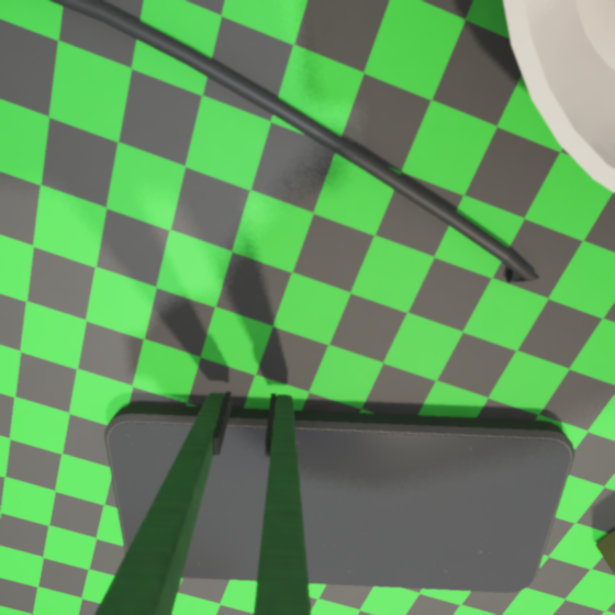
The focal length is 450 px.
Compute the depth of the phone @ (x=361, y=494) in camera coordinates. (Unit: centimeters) 14
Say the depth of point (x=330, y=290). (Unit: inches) 5
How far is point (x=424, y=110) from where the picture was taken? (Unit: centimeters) 10
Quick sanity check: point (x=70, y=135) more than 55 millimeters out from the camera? Yes
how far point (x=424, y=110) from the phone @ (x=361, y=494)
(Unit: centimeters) 11
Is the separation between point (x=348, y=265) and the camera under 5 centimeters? No
